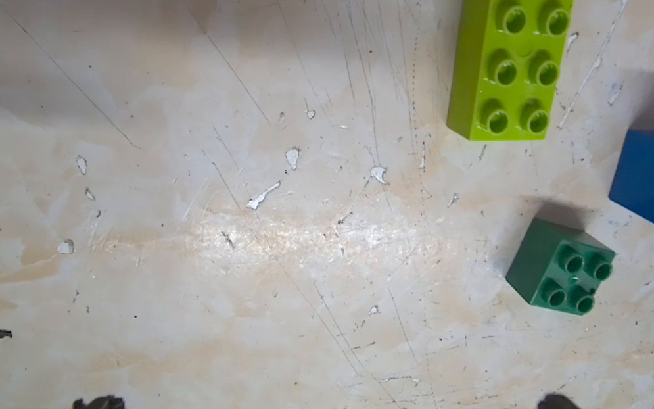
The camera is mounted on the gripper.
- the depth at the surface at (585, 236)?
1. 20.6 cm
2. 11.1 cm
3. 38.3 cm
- 1
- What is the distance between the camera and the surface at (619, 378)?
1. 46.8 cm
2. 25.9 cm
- 2
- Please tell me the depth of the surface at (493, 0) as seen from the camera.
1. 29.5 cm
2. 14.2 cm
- 2
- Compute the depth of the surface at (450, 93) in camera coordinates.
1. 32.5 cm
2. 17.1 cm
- 2
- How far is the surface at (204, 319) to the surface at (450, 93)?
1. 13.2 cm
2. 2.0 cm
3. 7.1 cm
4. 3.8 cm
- 1
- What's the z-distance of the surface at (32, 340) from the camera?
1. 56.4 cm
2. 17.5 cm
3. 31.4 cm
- 2
